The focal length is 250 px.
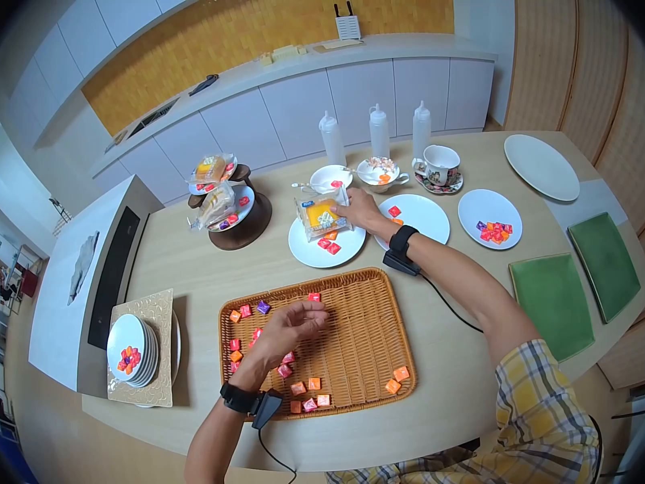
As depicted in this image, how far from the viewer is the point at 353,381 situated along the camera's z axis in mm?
386

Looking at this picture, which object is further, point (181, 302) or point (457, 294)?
point (181, 302)

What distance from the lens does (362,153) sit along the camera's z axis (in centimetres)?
70.9

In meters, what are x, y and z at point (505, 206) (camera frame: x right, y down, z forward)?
(0.448, -0.090, 0.482)

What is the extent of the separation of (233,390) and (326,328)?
0.21 metres

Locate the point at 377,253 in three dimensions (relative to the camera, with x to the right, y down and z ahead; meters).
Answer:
(0.117, 0.024, 0.517)

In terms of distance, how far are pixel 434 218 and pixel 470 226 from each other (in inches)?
3.61

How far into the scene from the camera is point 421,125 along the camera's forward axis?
0.55 metres

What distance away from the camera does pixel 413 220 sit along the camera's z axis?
1.704 ft

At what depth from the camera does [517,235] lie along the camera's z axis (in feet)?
1.47

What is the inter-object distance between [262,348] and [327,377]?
153mm

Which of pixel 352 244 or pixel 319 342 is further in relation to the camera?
pixel 352 244

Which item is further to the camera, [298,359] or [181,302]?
[181,302]

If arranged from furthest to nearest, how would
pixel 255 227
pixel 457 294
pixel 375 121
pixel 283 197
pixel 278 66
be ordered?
1. pixel 278 66
2. pixel 283 197
3. pixel 255 227
4. pixel 375 121
5. pixel 457 294

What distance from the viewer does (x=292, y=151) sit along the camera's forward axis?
6.062 feet

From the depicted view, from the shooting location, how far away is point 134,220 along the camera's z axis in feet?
2.36

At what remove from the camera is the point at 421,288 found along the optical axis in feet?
1.40

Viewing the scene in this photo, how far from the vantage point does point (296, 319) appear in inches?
15.86

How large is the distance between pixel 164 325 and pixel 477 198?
0.82 m

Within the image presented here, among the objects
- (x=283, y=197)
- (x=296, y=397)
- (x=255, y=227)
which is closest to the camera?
(x=296, y=397)

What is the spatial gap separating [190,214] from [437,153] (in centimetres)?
79.7

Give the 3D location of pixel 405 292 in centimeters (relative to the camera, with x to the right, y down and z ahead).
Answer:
(15.5, 9.5, 44.3)

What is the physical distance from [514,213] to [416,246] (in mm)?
340
